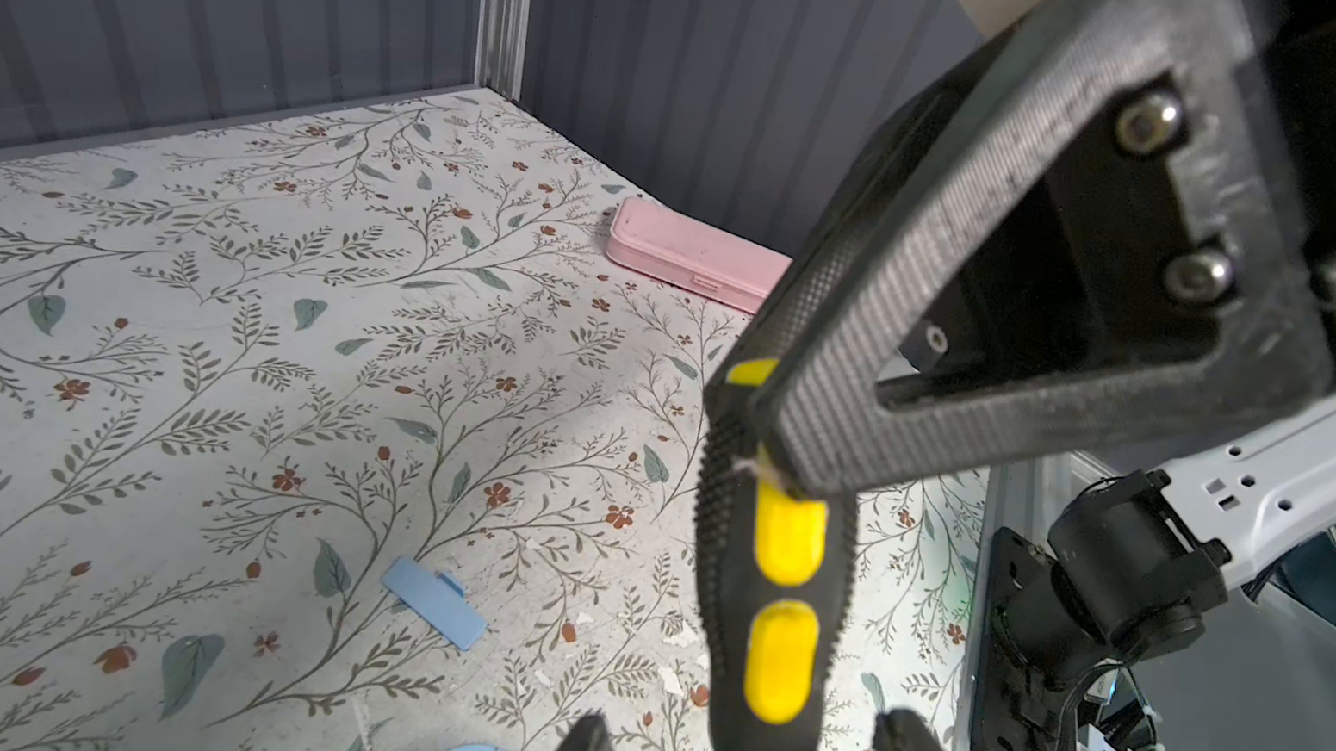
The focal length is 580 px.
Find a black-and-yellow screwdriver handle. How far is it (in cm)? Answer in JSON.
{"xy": [760, 661], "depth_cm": 7.0}
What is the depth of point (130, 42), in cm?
42.9
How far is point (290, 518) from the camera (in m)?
0.296
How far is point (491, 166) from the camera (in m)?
0.579
